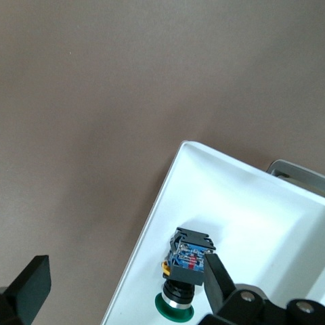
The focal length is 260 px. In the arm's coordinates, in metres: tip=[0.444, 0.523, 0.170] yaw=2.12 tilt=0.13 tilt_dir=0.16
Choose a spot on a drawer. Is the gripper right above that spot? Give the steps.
Drawer: pixel (250, 210)
Spot straight below the gripper: (140, 180)
Error right in the image ≈ 0.109 m
Error up in the image ≈ -0.007 m
Image right, in the arm's axes = (cos(yaw), sin(yaw)) = (cos(2.12), sin(2.12)) = (-0.522, 0.853)
Image up, in the arm's axes = (-sin(yaw), cos(yaw)) = (-0.853, -0.522)
Move = error right · image right + error up · image up = 0.109 · (-0.522, 0.853) + (-0.007) · (-0.853, -0.522) = (-0.051, 0.097) m
Goal = tip + move = (0.444, 0.523) + (-0.051, 0.097) = (0.393, 0.620) m
Length of the move = √((-0.051)² + 0.097²) = 0.110 m
Lined up (within 0.02 m)? 0.110 ≥ 0.02, so no
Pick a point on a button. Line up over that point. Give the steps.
Button: pixel (187, 274)
Spot straight below the gripper: (140, 180)
Error right in the image ≈ 0.046 m
Error up in the image ≈ -0.052 m
Image right, in the arm's axes = (cos(yaw), sin(yaw)) = (cos(2.12), sin(2.12)) = (-0.522, 0.853)
Image up, in the arm's axes = (-sin(yaw), cos(yaw)) = (-0.853, -0.522)
Move = error right · image right + error up · image up = 0.046 · (-0.522, 0.853) + (-0.052) · (-0.853, -0.522) = (0.020, 0.066) m
Goal = tip + move = (0.444, 0.523) + (0.020, 0.066) = (0.464, 0.589) m
Length of the move = √(0.020² + 0.066²) = 0.069 m
Lined up before moving (within 0.02 m)? 0.069 ≥ 0.02, so no
